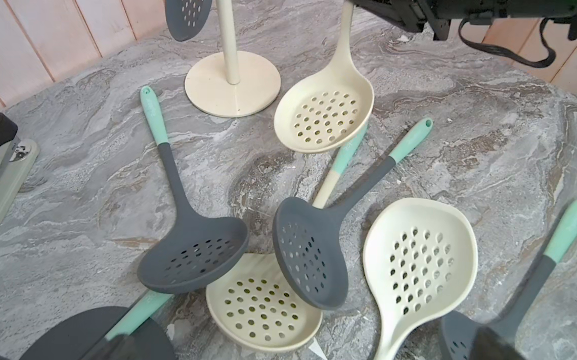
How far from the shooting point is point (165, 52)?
52.9 centimetres

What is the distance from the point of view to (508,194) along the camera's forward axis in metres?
0.407

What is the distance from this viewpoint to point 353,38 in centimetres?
57.2

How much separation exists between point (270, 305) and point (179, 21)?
28.4 cm

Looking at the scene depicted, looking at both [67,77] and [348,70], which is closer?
[348,70]

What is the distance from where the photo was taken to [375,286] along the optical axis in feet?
1.116

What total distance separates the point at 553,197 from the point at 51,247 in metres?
0.567

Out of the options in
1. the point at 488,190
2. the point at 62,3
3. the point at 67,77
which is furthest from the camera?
the point at 67,77

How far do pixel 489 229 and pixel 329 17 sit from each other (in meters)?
0.431

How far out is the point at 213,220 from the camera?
1.206 feet

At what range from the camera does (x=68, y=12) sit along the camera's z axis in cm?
48.0

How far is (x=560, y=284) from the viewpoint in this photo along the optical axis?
1.147 ft

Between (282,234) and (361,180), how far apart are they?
161 mm

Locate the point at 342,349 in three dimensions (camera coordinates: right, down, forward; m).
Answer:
(0.049, 0.140, 0.314)

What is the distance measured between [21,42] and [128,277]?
1.136 ft

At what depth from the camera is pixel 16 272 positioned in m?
0.342

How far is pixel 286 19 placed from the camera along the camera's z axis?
59.7 centimetres

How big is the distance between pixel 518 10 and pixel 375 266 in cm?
24.6

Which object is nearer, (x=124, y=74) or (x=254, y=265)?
(x=254, y=265)

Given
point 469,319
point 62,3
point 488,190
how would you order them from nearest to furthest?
1. point 469,319
2. point 488,190
3. point 62,3

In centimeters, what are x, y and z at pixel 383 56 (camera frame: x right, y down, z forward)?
(15.9, -19.3, 54.7)

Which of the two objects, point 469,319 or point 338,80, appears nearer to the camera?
point 469,319

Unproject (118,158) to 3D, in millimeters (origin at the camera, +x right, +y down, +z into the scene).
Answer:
(-204, -26, 418)
